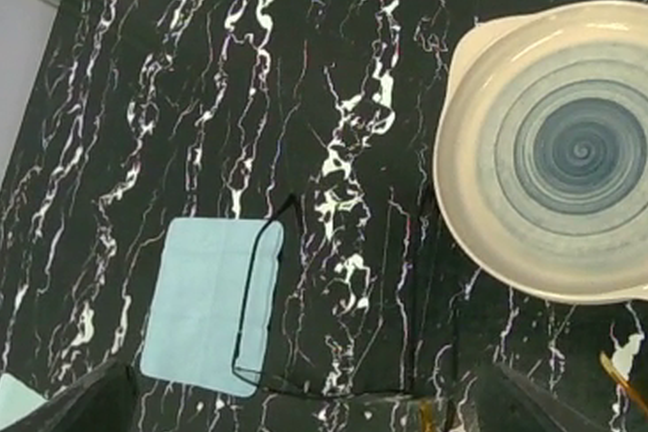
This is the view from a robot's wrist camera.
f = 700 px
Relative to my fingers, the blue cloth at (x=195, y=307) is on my left.
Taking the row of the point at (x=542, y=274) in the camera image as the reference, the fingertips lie above it.
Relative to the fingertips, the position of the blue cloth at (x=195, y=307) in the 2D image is lower.
